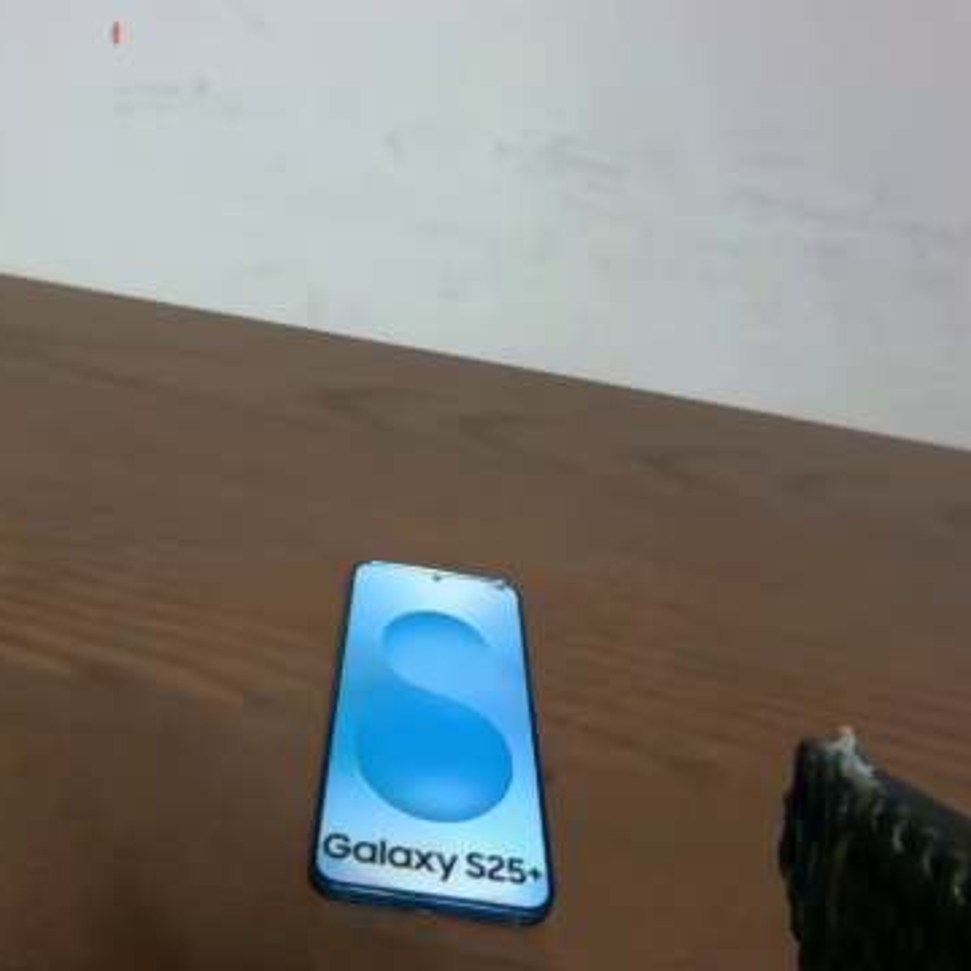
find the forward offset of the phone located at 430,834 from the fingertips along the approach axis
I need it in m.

0.129

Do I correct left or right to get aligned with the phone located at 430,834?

right

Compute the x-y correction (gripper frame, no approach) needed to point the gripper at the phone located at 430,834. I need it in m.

0.016 to the right, then 0.148 down

